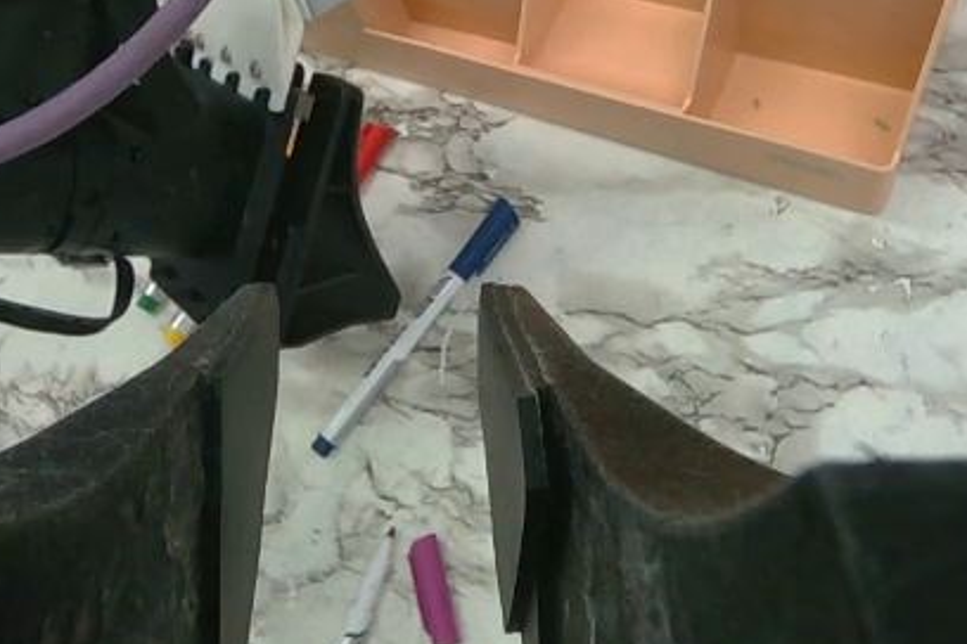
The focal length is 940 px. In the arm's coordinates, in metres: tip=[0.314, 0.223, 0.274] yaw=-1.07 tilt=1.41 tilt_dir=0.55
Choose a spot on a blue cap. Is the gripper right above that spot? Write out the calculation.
Blue cap: at (498, 228)
Going straight down, the gripper lands at: (603, 544)
Gap right in the image ~ -0.030 m
Gap up in the image ~ 0.136 m
Image right, in the arm's axes = (cos(yaw), sin(yaw)) = (cos(-1.07), sin(-1.07)) = (0.480, -0.877)
Image up, in the arm's axes = (-sin(yaw), cos(yaw)) = (0.877, 0.480)
Move = gap right * image right + gap up * image up = -0.030 * (0.480, -0.877) + 0.136 * (0.877, 0.480) = (0.105, 0.092) m
Target = tip + move = (0.314, 0.223) + (0.105, 0.092) = (0.419, 0.315) m
Distance to move = sqrt(0.105**2 + 0.092**2) = 0.140 m
Lined up (within 0.02 m)? 0.140 >= 0.02, so no
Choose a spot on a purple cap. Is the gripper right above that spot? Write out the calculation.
Purple cap: at (434, 602)
Going straight down, the gripper lands at: (603, 544)
Gap right in the image ~ -0.067 m
Gap up in the image ~ -0.018 m
Image right, in the arm's axes = (cos(yaw), sin(yaw)) = (cos(-1.07), sin(-1.07)) = (0.480, -0.877)
Image up, in the arm's axes = (-sin(yaw), cos(yaw)) = (0.877, 0.480)
Move = gap right * image right + gap up * image up = -0.067 * (0.480, -0.877) + (-0.018) * (0.877, 0.480) = (-0.048, 0.050) m
Target = tip + move = (0.314, 0.223) + (-0.048, 0.050) = (0.266, 0.273) m
Distance to move = sqrt((-0.048)**2 + 0.050**2) = 0.069 m
Lined up (within 0.02 m)? 0.069 >= 0.02, so no
